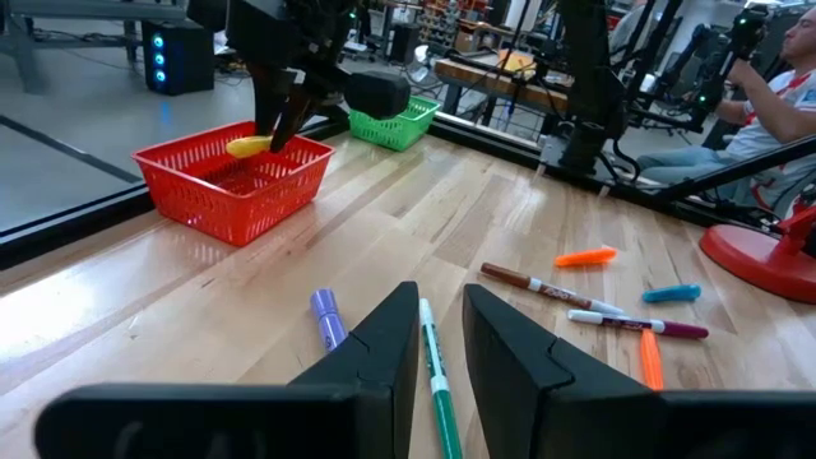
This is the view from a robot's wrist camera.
If the arm adds an item to the left end of the row formed by the yellow marker at pixel 250,145 and the green marker at pixel 437,381, which one does it go next to, the green marker at pixel 437,381 or the yellow marker at pixel 250,145?
=> the yellow marker
Turn the picture a full 360 degrees. Is the yellow marker at pixel 250,145 now to the left or right of the green marker at pixel 437,381?
=> left
